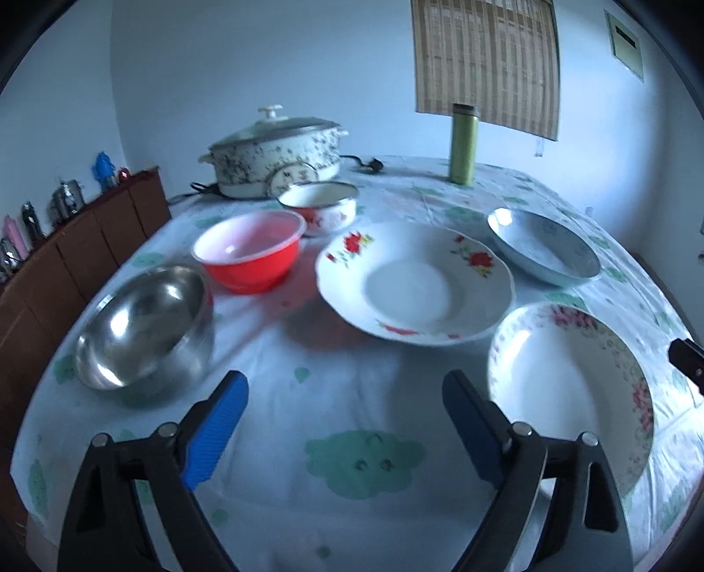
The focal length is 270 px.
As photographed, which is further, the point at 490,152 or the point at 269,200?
the point at 490,152

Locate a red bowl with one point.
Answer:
[250, 255]

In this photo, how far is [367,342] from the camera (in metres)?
0.203

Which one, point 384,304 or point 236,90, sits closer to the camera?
point 384,304

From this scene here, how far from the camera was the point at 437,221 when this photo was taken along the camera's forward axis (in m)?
0.361

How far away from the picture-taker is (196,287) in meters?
0.181

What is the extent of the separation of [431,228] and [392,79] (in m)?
1.731

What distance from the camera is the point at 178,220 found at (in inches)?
17.25

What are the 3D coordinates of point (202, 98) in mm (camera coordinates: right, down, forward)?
(-1075, -1534, 1395)

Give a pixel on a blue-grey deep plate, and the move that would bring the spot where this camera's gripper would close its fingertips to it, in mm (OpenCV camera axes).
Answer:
[543,247], offset (284, -112, 172)

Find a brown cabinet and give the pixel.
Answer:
[87,247]

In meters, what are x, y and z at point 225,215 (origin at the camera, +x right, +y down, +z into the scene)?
(-0.210, -0.151, 0.425)

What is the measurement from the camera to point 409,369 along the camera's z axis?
0.596 feet

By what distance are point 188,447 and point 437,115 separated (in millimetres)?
2030

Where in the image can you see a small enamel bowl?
(319, 206)

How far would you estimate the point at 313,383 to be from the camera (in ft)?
0.587

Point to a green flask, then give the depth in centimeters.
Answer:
(462, 144), 46.3 centimeters

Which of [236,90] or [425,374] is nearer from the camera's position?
[425,374]

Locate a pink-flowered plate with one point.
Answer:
(572, 386)

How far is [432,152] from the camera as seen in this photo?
5.359 feet

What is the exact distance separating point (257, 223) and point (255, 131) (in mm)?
292

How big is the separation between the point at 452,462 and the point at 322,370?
4.25 inches

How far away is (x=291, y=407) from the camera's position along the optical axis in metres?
0.165
